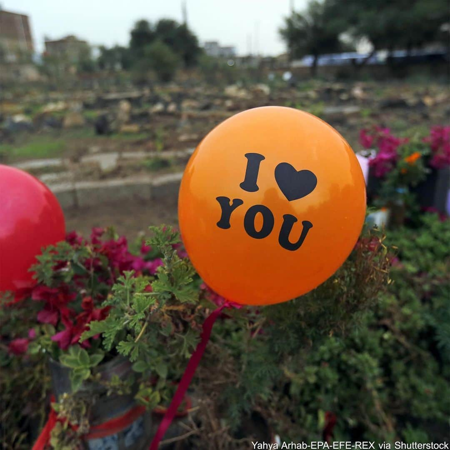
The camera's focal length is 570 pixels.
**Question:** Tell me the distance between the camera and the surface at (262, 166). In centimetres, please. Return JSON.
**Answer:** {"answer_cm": 71.1}

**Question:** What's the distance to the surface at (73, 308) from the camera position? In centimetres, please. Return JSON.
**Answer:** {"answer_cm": 84.8}

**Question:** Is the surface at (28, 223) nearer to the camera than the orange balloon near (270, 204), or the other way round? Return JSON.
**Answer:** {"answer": "orange balloon near (270, 204)"}

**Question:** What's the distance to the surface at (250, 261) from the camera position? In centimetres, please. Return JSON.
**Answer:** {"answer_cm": 72.2}

